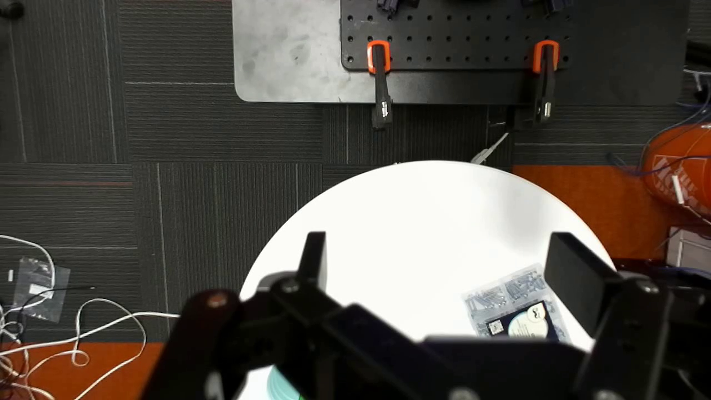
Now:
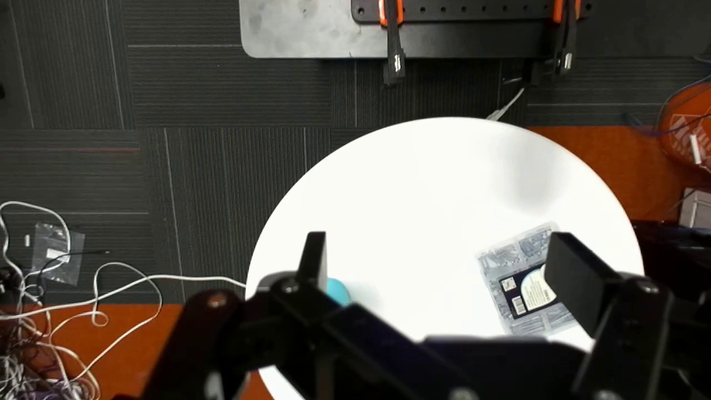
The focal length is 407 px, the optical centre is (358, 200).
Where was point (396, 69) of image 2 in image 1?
[384, 114]
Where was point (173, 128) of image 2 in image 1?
[166, 163]
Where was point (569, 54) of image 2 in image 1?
[548, 103]
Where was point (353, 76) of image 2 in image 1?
[344, 114]
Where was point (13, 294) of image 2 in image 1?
out of view
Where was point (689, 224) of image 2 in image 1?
[676, 263]
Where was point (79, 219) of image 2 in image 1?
[65, 253]
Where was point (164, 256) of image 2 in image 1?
[150, 292]
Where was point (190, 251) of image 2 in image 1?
[177, 288]
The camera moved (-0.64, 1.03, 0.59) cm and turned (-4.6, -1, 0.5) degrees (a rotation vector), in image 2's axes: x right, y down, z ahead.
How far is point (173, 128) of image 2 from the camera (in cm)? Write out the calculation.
In image 1: (166, 163)
Lens distortion: small
Corrected for the turn = (166, 163) rotated by (4.6, 1, -0.5) degrees = (172, 132)
Disparity in y = 132 − 128 = 4 px, too small to triangulate
Depth by eye ≈ 120.4 cm
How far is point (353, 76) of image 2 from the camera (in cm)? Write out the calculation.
In image 1: (344, 114)
Lens distortion: small
Corrected for the turn = (344, 114) rotated by (4.6, 1, -0.5) degrees = (350, 79)
Disparity in x = 350 − 353 = -3 px, too small to triangulate
Depth by eye ≈ 116.2 cm
